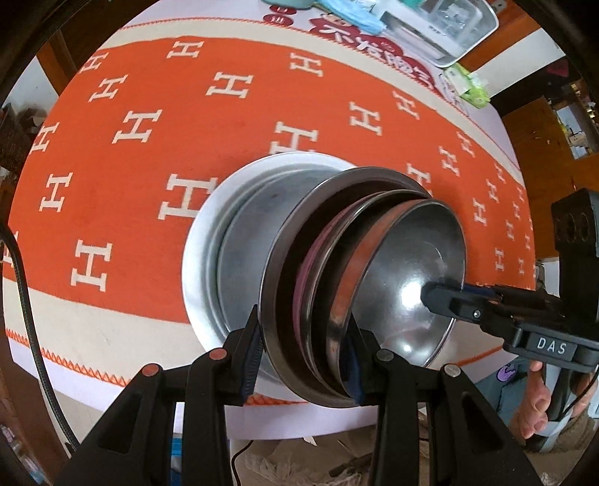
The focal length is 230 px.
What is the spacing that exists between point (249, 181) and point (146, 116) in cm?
14.9

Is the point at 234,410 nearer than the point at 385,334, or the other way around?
the point at 385,334

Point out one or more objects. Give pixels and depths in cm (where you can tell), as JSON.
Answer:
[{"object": "orange tablecloth", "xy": [149, 168], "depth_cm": 17.2}, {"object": "bowl", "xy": [411, 261], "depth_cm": 13.8}, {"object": "steel tray", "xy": [265, 249]}, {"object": "green packet", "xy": [467, 86]}, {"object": "large silver plate", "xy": [198, 254], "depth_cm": 16.3}]

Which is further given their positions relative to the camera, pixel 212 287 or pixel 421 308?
pixel 212 287

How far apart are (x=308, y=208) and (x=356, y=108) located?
0.234m

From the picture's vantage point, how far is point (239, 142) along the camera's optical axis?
20.1 centimetres

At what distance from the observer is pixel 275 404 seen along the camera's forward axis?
0.596 ft

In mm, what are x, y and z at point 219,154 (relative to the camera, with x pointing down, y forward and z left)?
(-93, 194, 74)

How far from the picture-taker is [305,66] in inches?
9.45

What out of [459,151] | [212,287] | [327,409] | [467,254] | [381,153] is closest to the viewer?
[212,287]

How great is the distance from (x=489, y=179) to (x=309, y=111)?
426 millimetres

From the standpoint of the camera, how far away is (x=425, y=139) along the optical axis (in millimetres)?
289

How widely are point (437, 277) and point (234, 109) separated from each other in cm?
24.5

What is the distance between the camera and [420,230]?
0.130m

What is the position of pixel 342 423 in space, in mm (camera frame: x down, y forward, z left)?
(186, 199, -48)

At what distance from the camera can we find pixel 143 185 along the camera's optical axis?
0.169 m

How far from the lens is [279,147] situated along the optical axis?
0.213 metres

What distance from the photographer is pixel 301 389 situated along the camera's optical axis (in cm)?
10.9
